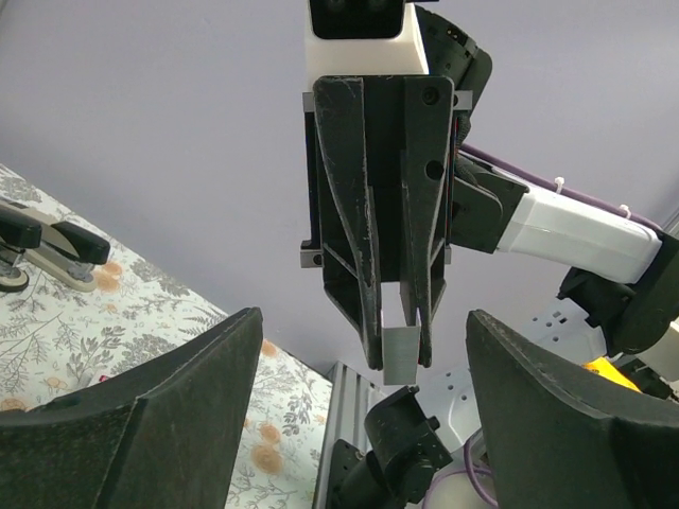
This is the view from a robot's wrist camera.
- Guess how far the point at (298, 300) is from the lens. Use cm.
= 78
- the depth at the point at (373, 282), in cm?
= 17
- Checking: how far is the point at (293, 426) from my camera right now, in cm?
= 58
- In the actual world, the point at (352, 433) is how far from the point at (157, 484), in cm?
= 61
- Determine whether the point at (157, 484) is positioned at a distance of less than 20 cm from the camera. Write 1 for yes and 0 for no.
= 1
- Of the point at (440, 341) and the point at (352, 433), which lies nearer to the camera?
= point at (352, 433)
